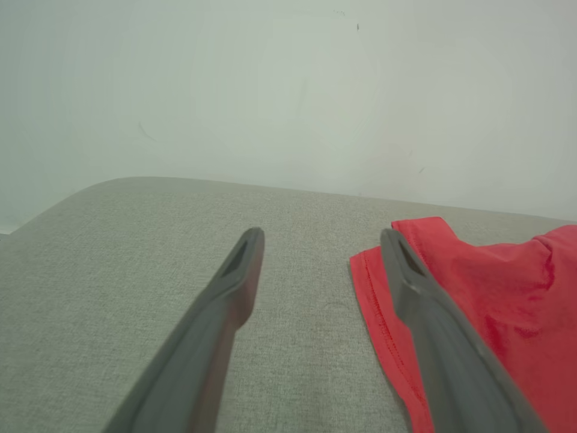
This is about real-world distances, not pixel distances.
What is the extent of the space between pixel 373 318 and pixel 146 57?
590mm

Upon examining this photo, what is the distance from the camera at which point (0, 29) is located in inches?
21.32

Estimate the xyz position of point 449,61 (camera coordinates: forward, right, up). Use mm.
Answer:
(513, 296, 286)

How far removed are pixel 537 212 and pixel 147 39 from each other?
893mm

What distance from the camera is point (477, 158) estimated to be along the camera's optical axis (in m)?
0.58

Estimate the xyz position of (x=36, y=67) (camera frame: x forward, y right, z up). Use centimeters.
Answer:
(56.8, -47.3, 28.0)

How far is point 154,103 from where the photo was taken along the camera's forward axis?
0.58 m

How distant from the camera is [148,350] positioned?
0.653 ft

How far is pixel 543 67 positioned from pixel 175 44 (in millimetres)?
680

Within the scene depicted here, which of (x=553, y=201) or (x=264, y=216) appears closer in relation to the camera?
(x=264, y=216)

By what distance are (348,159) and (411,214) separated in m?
0.25

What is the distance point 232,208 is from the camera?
0.37m

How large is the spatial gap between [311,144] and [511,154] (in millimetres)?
426

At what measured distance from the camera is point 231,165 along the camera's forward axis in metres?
0.63

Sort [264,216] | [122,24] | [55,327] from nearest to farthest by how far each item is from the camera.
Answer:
[55,327]
[264,216]
[122,24]

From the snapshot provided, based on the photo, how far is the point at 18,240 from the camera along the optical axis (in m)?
0.32

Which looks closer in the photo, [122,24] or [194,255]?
[194,255]

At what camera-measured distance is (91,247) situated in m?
0.30

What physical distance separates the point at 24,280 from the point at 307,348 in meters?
0.25

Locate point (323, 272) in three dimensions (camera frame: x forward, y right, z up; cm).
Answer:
(27.1, 3.4, -5.2)

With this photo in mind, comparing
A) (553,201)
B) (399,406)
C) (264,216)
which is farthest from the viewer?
(553,201)

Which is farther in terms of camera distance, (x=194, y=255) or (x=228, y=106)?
(x=228, y=106)

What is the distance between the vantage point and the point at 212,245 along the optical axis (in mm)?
302
